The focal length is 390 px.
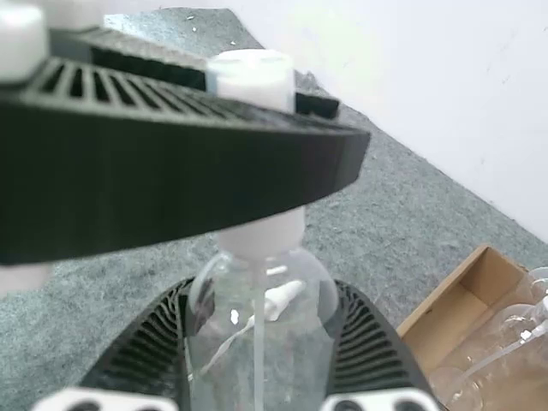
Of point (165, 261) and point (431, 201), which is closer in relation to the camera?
point (165, 261)

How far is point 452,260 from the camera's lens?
387 mm

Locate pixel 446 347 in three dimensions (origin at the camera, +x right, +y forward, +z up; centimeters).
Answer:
(13.5, 32.0, -11.6)

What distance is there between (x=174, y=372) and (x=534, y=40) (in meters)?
0.45

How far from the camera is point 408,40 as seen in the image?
47.7 centimetres

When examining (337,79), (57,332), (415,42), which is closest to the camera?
(57,332)

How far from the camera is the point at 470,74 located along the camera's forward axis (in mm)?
438

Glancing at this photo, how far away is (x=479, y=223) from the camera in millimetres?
441

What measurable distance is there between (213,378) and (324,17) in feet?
1.82

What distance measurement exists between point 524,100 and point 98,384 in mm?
463

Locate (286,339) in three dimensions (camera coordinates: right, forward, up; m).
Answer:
(0.001, 0.109, -0.037)

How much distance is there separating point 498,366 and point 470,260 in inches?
3.34

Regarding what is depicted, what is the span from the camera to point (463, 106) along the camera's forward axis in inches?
17.85

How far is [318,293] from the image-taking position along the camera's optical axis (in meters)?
0.11

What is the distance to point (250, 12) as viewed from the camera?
0.67 metres

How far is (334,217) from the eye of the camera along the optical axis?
395 mm
